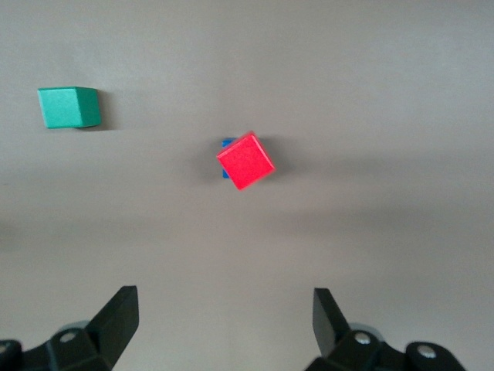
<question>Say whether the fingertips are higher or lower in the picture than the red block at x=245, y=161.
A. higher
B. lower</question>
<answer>B</answer>
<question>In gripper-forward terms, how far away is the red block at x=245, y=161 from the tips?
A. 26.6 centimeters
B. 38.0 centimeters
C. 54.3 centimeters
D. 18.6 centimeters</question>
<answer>D</answer>
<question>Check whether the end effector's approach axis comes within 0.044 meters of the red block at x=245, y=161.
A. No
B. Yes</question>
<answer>A</answer>
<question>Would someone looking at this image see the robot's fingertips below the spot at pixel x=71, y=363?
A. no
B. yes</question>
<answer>A</answer>
